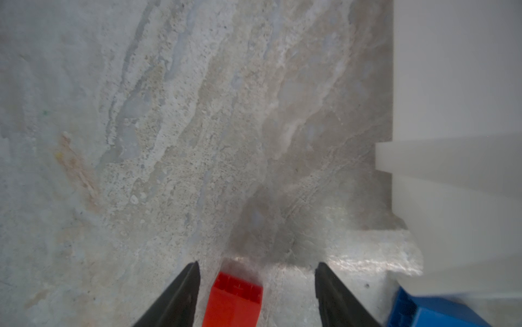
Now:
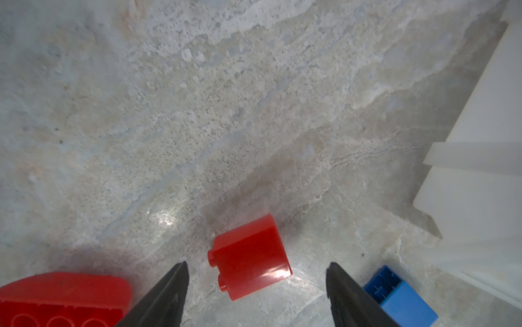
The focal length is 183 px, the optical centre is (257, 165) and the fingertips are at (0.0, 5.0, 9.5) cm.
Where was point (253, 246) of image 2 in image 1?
out of view
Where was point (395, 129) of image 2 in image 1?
[329, 152]
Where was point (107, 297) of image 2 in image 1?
out of view
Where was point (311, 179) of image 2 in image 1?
[273, 239]
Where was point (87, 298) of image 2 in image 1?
out of view
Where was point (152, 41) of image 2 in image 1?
[111, 204]
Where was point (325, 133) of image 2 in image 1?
[264, 194]
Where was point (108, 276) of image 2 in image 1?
out of view
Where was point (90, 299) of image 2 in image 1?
out of view
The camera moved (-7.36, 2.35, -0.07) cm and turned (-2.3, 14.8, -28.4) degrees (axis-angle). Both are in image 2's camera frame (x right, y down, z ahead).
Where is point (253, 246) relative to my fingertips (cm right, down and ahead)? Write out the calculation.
In image 1: out of view, so can't triangulate
Depth ≈ 10.0 cm
Right of the camera ≈ -0.2 cm
Down from the camera ≈ 4.1 cm
From the fingertips = (right, down, depth) - fingertips = (-0.2, 4.1, 10.0) - (0.0, 5.0, 9.5) = (-0.2, -0.9, 0.5) cm
Between the fingers? maybe
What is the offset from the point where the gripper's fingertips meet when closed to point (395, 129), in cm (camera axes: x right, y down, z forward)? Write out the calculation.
In image 1: (329, 152)
Lens distortion: small
With the camera's turn undone = (329, 152) rotated by (2.3, -14.8, 28.4) degrees = (280, 168)
Shift in x = 280 - 395 = -115 px
Pixels from centre = 280 - 257 = 23 px
Depth = (focal length × move right - pixels from centre × move ahead) / shift = (183 × (-7.36) - 23 × (-0.07)) / (-115) = (-1346.88 - (-1.61)) / (-115) = -1345.27 / (-115) = 11.7 cm
Right of the camera ≈ 8.8 cm
Down from the camera ≈ -2.1 cm
From the fingertips = (right, down, depth) - fingertips = (8.8, -2.1, 11.7) - (0.0, 5.0, 9.5) = (8.8, -7.1, 2.2) cm
Between the fingers? no
